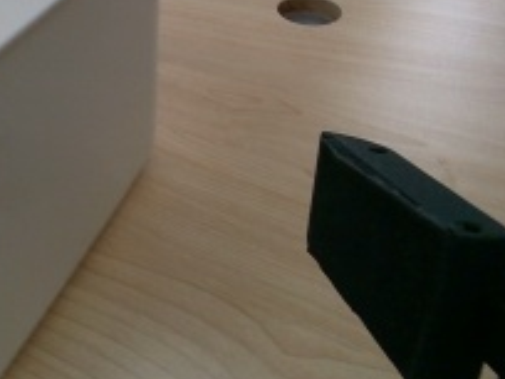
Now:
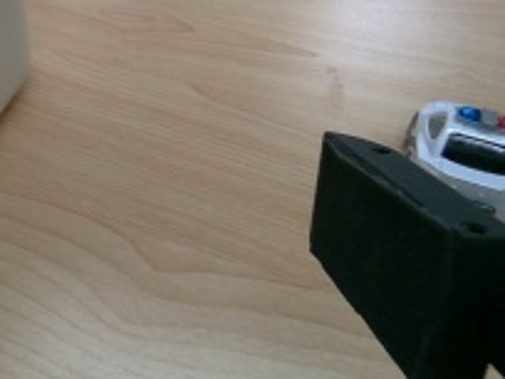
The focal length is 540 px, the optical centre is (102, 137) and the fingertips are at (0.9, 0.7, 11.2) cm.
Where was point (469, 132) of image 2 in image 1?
out of view
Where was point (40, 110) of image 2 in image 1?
[163, 186]
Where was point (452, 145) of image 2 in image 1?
out of view
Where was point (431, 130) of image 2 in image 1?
out of view
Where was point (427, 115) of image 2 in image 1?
out of view
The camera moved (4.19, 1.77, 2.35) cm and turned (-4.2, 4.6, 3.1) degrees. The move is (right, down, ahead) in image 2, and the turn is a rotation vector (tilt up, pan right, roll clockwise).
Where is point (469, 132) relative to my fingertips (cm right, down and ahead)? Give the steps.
Match in image 1: out of view, so can't triangulate
Depth by eye ≈ 20.9 cm
Right of the camera = (x − centre x) × depth / focal length = (469 − 102) × 20.9 / 540 = 14.2 cm
Down from the camera = (y − centre y) × depth / focal length = (132 − 137) × 20.9 / 540 = -0.2 cm
Offset = (right, down, depth) − fingertips = (14.2, -0.2, 20.9) − (0.9, 0.7, 11.2) = (13.3, -0.9, 9.7) cm
Would the fingertips close on that exact spot? no
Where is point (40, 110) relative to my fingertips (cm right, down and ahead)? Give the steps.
Match in image 1: (163, 186)
Lens distortion: small
Corrected for the turn = (163, 186) rotated by (4.2, -4.6, -3.1) degrees = (121, 144)
Parallax in x = 121 − 40 = 81 px
Pixels from centre = 121 − 102 = 19 px
Depth = (focal length × move right − pixels from centre × move ahead) / parallax = (540 × 4.19 − 19 × 2.35) / 81 = (2262.6 − 44.65) / 81 = 2217.95 / 81 = 27.4 cm
Right of the camera = (x − centre x) × depth / focal length = (40 − 102) × 27.4 / 540 = -3.1 cm
Down from the camera = (y − centre y) × depth / focal length = (110 − 137) × 27.4 / 540 = -1.4 cm
Offset = (right, down, depth) − fingertips = (-3.1, -1.4, 27.4) − (0.9, 0.7, 11.2) = (-4.0, -2.1, 16.2) cm
Would the fingertips close on that exact spot? no
